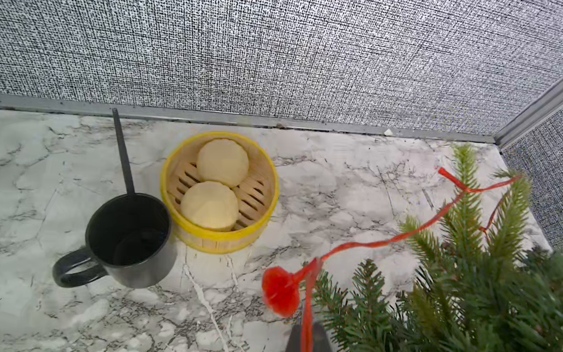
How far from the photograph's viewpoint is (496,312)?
16.4 centimetres

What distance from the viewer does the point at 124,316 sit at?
36.3cm

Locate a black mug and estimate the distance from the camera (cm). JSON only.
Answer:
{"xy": [128, 242], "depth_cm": 37.6}

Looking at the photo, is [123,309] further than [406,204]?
No

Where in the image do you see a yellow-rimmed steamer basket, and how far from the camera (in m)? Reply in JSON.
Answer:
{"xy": [219, 246], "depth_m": 0.398}

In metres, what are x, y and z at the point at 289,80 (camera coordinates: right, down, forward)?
(0.018, -0.165, 0.535)

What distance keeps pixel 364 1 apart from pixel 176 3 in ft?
0.896

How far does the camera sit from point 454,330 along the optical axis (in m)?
0.163

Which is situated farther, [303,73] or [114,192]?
[303,73]

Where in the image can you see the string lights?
(281,288)

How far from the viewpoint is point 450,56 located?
0.532 metres

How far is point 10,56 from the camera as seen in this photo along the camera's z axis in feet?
1.448

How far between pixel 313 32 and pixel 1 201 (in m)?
0.481

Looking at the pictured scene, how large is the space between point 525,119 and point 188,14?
0.808m

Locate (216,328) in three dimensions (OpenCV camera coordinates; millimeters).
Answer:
(-82, 183, 379)

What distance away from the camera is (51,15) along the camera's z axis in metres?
0.406

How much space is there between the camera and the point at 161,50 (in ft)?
1.516

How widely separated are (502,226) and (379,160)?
1.279 ft

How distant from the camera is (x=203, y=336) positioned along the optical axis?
371 millimetres

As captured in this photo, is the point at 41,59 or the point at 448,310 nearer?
the point at 448,310
